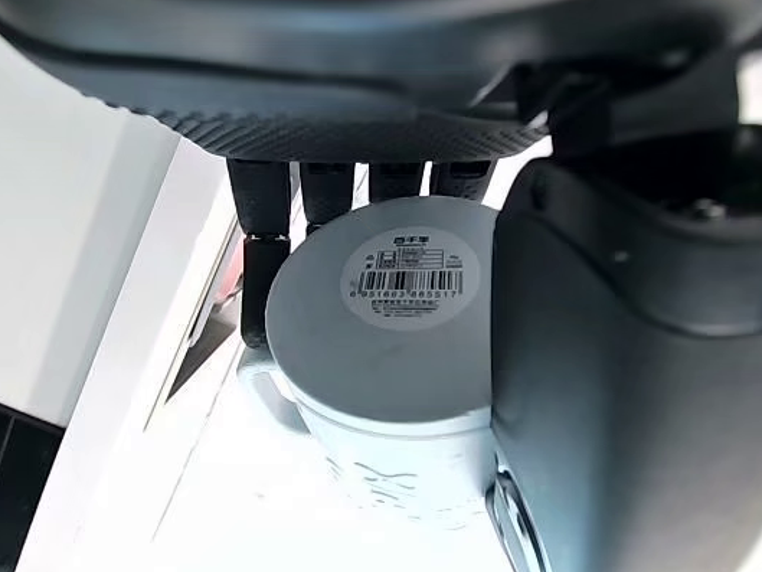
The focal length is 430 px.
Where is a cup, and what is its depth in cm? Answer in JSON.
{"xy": [382, 339], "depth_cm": 8.4}
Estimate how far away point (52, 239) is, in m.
0.35
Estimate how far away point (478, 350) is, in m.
0.08
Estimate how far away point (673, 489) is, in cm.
4.6
